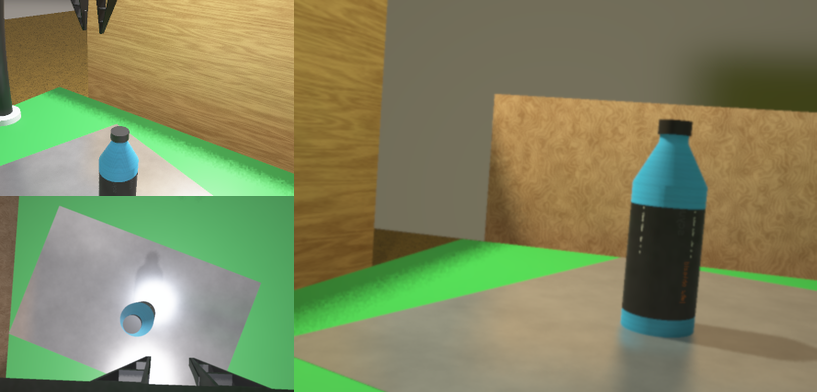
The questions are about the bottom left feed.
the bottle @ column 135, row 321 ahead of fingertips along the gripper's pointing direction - 14.9 centimetres
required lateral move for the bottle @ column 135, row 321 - Left
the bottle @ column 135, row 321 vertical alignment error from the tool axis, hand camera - Up by 0.5 centimetres
